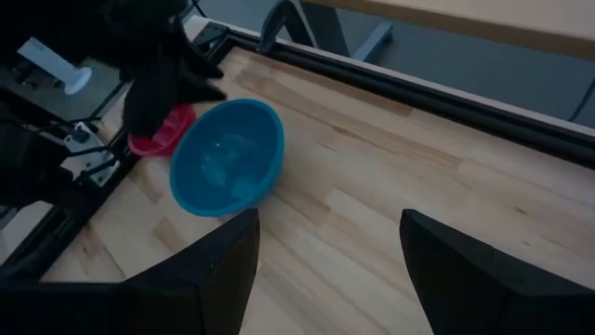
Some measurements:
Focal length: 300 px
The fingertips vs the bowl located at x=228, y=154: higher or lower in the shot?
lower
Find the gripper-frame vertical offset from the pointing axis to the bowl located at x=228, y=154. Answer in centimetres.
6.5 down
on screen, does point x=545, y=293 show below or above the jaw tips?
below
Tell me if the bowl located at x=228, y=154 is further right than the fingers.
no
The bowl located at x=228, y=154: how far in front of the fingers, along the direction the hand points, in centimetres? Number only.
27.8
